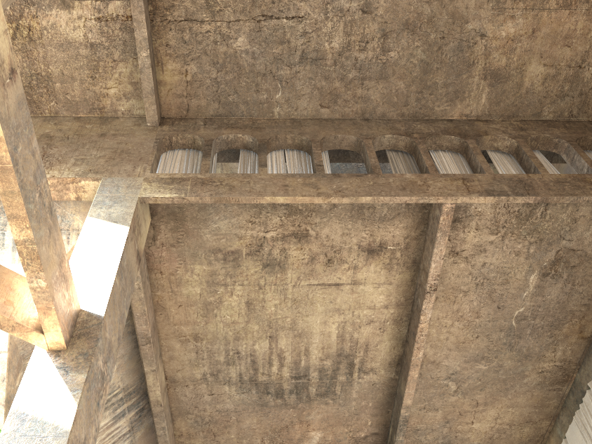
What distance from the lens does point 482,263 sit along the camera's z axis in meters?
10.4

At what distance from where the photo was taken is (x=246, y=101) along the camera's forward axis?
436 inches

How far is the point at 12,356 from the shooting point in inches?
341

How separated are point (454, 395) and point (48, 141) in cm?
886

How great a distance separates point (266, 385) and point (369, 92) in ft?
18.8

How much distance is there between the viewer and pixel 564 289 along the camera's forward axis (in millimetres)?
10806

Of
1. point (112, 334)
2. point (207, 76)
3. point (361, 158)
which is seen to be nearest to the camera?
point (112, 334)

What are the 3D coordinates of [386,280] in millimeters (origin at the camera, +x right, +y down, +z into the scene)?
(1543, 992, 10505)

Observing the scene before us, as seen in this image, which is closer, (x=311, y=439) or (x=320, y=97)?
(x=320, y=97)

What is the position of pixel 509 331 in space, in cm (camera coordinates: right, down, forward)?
(398, 202, 1128)

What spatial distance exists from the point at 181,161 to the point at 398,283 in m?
4.18

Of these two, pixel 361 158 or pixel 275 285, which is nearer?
pixel 275 285

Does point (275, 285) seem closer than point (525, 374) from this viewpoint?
Yes

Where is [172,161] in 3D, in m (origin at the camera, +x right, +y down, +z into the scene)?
(-2.03, -0.97, 10.40)

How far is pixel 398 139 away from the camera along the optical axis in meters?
10.8

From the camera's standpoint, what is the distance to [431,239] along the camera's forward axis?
9729 mm

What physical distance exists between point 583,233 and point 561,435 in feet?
16.1

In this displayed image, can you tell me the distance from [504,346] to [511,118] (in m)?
4.18

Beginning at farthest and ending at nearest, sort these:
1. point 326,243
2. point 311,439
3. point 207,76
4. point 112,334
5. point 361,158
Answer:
point 311,439
point 361,158
point 207,76
point 326,243
point 112,334

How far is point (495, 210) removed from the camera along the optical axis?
389 inches

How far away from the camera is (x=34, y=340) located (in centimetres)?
606

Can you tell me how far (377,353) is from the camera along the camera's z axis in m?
11.4

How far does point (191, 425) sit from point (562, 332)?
7.52m
